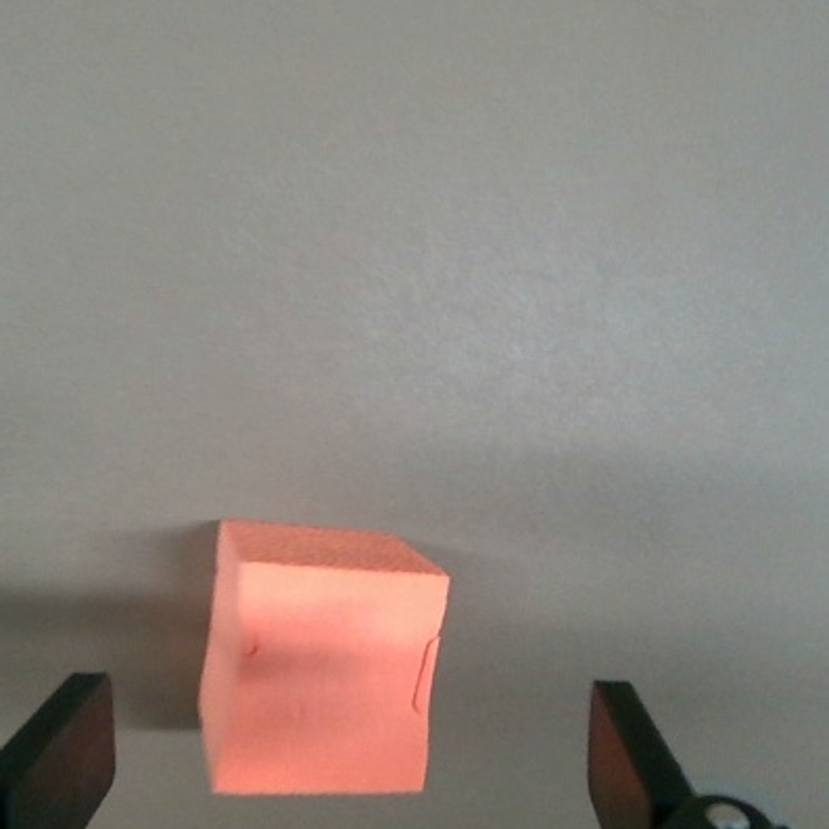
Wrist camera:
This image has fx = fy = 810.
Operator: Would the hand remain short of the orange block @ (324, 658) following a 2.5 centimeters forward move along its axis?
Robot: Yes
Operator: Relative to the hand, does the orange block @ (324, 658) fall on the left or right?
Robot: Left
